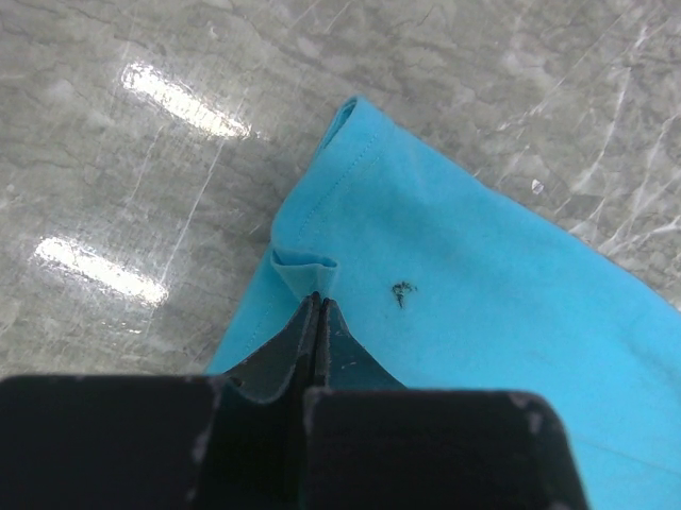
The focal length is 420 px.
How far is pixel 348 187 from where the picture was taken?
6.80 inches

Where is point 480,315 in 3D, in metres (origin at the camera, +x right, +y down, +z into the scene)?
(0.069, 0.028, 0.204)

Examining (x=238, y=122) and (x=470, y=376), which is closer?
(x=238, y=122)

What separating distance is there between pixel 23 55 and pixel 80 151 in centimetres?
3.4

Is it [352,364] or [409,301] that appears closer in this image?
[352,364]

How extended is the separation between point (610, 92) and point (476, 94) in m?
0.075

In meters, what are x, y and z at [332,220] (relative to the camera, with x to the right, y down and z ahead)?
(-0.003, -0.016, 0.175)

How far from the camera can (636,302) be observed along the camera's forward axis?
22.6 centimetres

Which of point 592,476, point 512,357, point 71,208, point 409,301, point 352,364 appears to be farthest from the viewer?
point 592,476

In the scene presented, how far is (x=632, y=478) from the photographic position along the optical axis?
0.255m

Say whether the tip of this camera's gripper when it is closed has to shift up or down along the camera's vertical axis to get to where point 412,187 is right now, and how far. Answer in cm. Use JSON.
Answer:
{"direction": "up", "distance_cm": 4.8}

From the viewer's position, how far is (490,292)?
0.202 m

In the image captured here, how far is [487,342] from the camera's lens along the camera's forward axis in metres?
0.209

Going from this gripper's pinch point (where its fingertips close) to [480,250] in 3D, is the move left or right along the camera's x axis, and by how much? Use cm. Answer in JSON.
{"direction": "right", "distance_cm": 7.2}

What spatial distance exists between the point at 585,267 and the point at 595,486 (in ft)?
0.469

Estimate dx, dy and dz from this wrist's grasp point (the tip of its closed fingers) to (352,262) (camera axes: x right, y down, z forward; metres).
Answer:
(0.012, -0.015, 0.033)

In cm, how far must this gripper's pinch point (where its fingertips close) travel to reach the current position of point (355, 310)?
4.1

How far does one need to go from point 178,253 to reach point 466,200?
0.127 meters

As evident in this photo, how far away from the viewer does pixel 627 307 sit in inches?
8.86

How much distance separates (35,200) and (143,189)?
3.7cm

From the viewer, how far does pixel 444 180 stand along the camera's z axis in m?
0.183

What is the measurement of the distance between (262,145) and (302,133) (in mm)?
17

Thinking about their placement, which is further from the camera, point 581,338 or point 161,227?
point 581,338

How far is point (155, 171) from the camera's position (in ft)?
0.522

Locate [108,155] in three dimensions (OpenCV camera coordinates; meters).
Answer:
(-0.086, -0.038, 0.154)

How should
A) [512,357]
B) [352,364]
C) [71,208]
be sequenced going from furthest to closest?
[512,357] → [71,208] → [352,364]

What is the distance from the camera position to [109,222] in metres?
0.159
